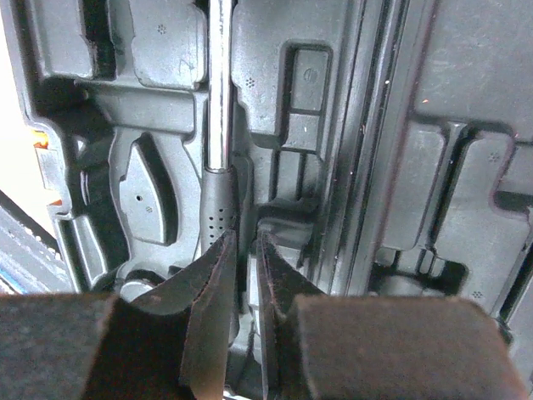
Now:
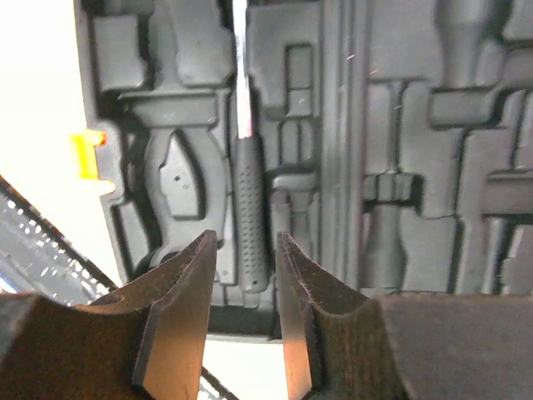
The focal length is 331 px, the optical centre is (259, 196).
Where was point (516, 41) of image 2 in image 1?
out of view
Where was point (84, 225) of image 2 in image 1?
hidden
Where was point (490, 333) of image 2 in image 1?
on the gripper
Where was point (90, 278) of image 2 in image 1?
hidden
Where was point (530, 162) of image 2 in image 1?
out of view
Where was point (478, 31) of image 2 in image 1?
out of view
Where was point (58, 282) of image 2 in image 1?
hidden
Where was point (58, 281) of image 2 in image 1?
hidden
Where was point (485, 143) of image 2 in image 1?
out of view
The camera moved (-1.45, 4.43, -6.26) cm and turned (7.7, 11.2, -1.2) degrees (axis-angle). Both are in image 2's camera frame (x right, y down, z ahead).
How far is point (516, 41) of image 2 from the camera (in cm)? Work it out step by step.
In image 1: out of view, so can't triangulate
Depth: about 16.8 cm
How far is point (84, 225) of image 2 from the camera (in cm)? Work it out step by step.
In image 1: hidden, so can't triangulate
Depth: about 25.4 cm
